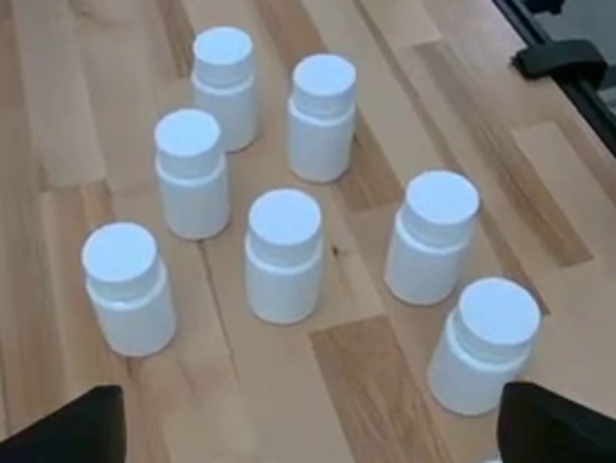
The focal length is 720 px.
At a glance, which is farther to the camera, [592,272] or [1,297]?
[592,272]

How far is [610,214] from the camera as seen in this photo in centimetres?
45.7

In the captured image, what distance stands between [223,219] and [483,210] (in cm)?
16.0

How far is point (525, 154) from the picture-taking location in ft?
1.596

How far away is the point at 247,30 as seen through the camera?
56.0 cm

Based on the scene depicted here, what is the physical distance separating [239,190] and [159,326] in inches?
4.86

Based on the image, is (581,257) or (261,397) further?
(581,257)

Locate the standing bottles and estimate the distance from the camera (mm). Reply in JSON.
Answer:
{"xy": [283, 252], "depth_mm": 349}

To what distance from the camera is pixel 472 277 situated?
42.2cm

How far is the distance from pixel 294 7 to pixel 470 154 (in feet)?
0.641

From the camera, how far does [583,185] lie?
471 mm

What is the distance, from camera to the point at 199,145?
38.2 centimetres

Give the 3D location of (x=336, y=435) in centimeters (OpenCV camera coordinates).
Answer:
(1.4, 10.2, 35.7)

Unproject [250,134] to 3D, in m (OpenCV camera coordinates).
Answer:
(-0.039, -0.062, 0.477)

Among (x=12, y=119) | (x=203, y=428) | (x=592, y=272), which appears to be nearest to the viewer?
(x=203, y=428)

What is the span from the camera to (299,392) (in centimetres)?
37.1

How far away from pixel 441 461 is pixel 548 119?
0.864 feet

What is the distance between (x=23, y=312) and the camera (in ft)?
1.293
